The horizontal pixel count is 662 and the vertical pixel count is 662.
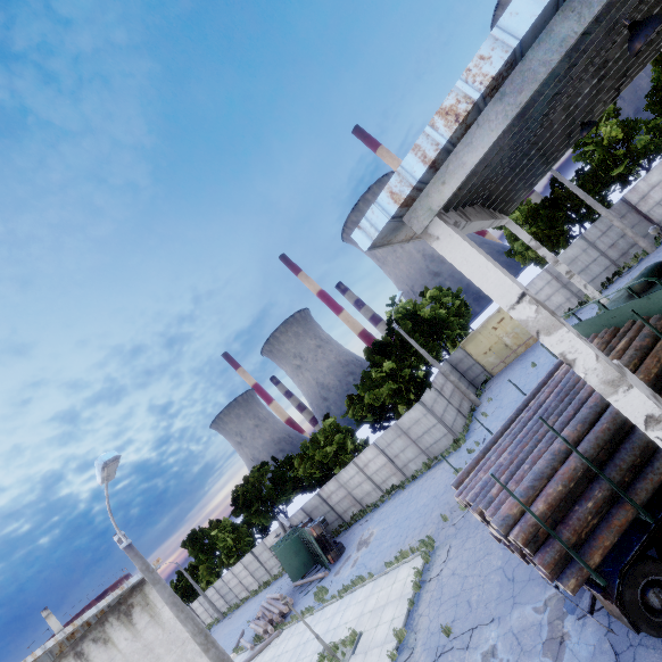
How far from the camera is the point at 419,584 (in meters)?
13.8

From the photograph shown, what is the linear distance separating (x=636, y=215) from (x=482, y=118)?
27.3 metres

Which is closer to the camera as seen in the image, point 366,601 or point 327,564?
point 366,601

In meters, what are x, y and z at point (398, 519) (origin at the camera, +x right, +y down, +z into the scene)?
(4.23, 11.64, 21.91)

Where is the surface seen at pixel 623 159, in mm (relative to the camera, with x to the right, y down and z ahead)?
(21915, -12718, 26952)

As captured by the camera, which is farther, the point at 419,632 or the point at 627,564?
the point at 419,632

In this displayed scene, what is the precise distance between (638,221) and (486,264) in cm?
2714

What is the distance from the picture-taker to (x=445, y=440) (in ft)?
81.2

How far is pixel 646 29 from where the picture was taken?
5.21 metres

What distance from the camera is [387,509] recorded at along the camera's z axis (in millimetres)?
25395

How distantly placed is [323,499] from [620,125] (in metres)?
36.7

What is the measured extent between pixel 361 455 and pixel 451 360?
1151 cm

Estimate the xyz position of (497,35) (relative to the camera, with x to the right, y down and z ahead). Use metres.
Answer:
(1.48, -2.59, 3.25)

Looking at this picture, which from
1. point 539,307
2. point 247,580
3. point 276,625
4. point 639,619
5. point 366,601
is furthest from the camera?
point 247,580

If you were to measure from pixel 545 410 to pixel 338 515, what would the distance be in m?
27.6

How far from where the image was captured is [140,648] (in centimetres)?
1236

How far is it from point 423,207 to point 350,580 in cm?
2093

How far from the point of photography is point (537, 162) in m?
11.8

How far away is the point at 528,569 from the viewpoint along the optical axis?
10.1 meters

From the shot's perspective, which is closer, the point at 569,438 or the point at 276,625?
the point at 569,438

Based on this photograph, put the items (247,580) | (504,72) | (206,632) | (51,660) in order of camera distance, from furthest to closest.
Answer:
(247,580) → (51,660) → (206,632) → (504,72)

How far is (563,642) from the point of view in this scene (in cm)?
759

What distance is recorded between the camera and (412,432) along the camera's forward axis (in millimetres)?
25844
